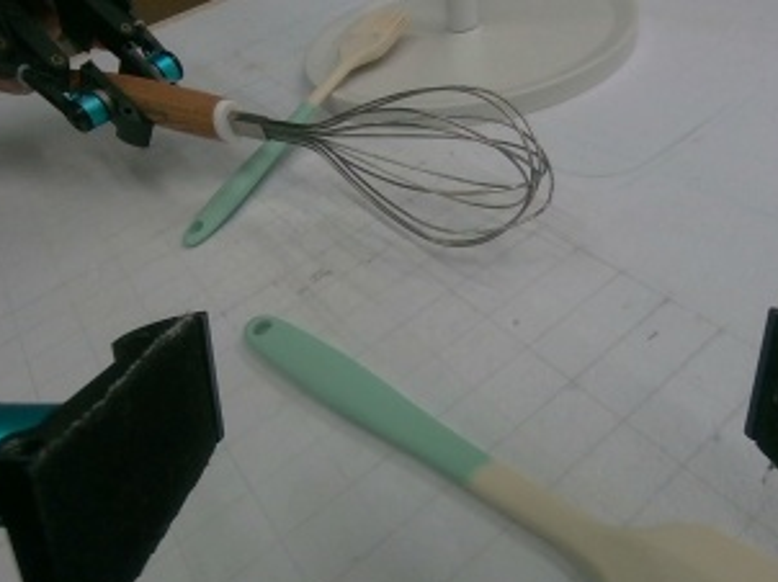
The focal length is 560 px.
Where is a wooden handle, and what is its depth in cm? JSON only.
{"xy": [173, 106], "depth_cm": 26.1}
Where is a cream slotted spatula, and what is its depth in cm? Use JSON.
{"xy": [665, 572], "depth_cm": 13.2}
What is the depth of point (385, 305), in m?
0.210
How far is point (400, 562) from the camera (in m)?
0.144
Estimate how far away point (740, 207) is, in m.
0.213
